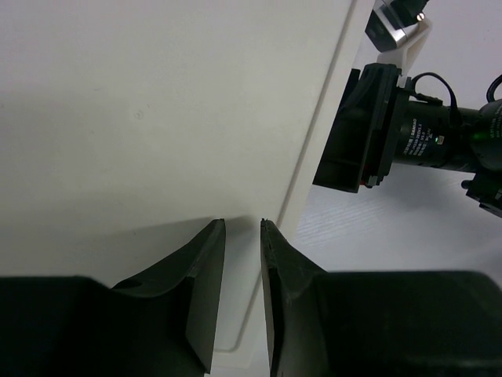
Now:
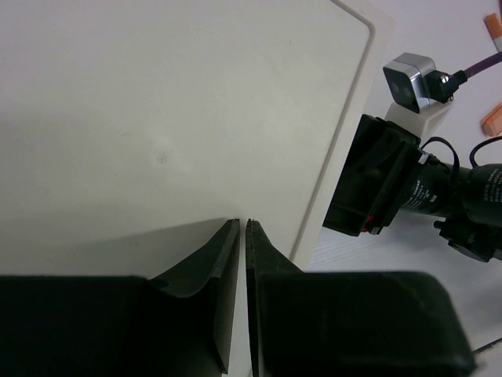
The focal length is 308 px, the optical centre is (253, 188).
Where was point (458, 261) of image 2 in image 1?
[468, 224]
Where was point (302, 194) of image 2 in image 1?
[289, 148]
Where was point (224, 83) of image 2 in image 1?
[203, 35]
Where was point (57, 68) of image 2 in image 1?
[31, 25]
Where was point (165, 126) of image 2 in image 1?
[145, 81]
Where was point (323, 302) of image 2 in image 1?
on the gripper
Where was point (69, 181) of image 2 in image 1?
[54, 139]
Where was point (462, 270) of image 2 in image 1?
[472, 233]
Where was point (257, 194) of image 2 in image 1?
[243, 149]
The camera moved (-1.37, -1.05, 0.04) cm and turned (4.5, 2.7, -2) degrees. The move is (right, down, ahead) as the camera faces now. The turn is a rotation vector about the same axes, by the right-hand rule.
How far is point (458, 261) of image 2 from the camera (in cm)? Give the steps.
Same point in image 1: (468, 224)
Lens distortion: small
With the camera's turn undone = (468, 224) rotated by (-4.5, -2.7, 2) degrees = (448, 254)
Parallax in x = 448 − 458 = -10 px
Pixels from centre = 448 − 253 = 195 px
Depth = (focal length × move right − pixels from centre × move ahead) / parallax = (308 × (-1.37) − 195 × 0.04) / (-10) = (-421.96 − 7.8) / (-10) = -429.76 / (-10) = 43.0 cm
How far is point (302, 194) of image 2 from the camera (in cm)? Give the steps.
Same point in image 1: (289, 148)
Lens distortion: small
With the camera's turn undone = (289, 148) rotated by (-4.5, -2.7, 2) degrees = (275, 174)
Parallax in x = 275 − 302 = -27 px
Pixels from centre = 275 − 253 = 22 px
Depth = (focal length × move right − pixels from centre × move ahead) / parallax = (308 × (-1.37) − 22 × 0.04) / (-27) = (-421.96 − 0.88) / (-27) = -422.84 / (-27) = 15.7 cm
